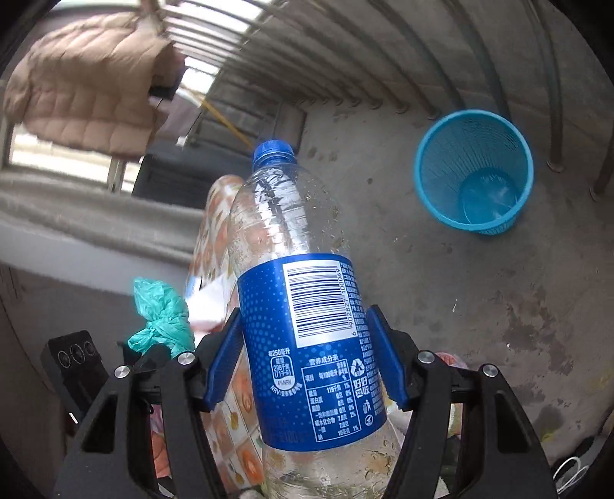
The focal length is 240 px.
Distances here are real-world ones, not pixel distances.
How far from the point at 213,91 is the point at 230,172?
30.68 inches

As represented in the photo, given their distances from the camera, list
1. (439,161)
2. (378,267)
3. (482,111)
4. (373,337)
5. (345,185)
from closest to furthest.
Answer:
(373,337) → (482,111) → (439,161) → (378,267) → (345,185)

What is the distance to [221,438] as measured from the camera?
0.33 m

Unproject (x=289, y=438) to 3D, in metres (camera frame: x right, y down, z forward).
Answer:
(-0.006, 0.071, 0.069)

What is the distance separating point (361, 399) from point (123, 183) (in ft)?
6.29

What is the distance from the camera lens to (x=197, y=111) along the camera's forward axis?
1.14 metres

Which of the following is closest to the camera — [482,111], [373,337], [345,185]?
[373,337]

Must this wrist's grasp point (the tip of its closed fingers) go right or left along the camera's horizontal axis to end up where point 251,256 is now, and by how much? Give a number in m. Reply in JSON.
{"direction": "left", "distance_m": 0.025}

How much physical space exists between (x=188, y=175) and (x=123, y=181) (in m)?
0.81

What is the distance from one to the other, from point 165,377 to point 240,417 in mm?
299

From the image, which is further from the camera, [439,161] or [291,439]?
[439,161]

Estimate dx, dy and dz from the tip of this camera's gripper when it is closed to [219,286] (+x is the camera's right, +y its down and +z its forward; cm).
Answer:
(-15.9, 2.4, 28.2)

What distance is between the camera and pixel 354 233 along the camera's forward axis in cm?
84.0

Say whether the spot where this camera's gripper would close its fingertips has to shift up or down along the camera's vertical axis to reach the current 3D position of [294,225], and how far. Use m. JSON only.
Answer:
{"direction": "up", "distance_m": 0.049}

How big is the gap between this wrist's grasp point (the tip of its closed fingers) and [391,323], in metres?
0.61

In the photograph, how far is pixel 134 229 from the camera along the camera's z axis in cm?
97.1

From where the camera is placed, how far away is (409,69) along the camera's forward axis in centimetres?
58.4

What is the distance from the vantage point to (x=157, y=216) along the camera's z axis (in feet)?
3.31

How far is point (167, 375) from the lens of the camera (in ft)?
0.20

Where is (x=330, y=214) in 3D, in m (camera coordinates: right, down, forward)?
(0.012, -0.019, 0.112)

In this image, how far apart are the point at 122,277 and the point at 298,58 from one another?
1418mm

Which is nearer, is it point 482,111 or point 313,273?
point 313,273

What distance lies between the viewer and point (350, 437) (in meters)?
0.07

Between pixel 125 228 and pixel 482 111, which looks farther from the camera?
pixel 125 228

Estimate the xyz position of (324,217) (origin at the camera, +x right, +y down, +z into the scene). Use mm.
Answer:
(9, -17, 107)

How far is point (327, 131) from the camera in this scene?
1.08 metres

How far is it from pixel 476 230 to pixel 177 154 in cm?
123.6
